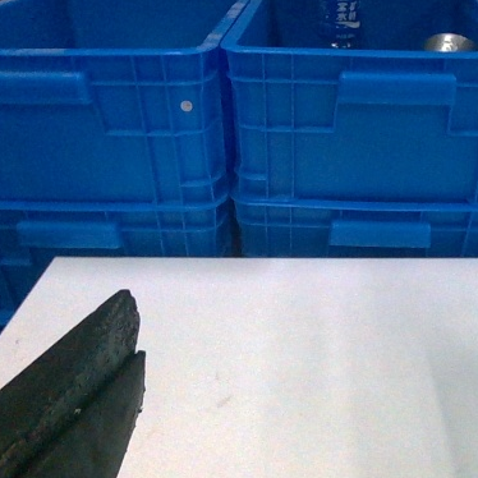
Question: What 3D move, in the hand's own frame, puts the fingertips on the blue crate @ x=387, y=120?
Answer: right by 2.7 inches / down by 4.7 inches / forward by 14.9 inches

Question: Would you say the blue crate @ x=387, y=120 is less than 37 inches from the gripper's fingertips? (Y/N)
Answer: Y

